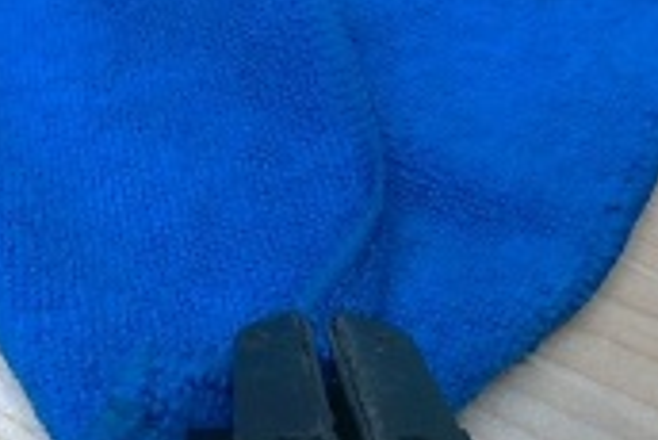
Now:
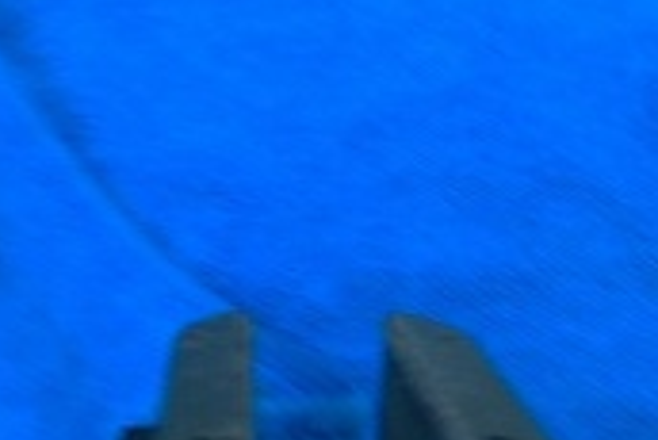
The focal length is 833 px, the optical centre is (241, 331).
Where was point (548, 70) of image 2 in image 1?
out of view
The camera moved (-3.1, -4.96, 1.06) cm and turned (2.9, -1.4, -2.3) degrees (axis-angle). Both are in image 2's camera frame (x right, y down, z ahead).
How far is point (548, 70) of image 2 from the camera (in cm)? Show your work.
Match in image 1: out of view, so can't triangulate
Estimated depth ≈ 20.9 cm
